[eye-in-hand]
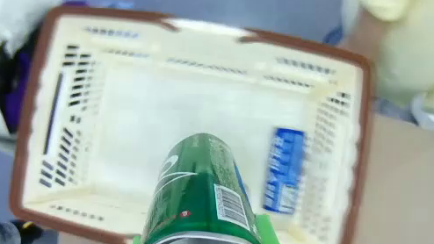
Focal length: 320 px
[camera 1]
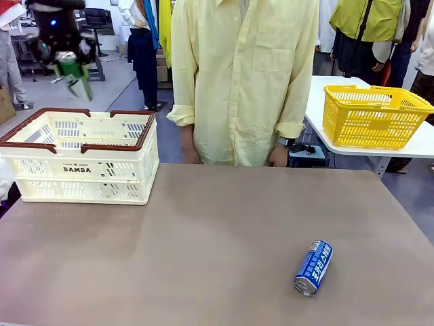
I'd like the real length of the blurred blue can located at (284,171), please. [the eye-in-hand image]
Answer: 5.1 in
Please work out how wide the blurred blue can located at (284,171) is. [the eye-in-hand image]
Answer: 2.2 in
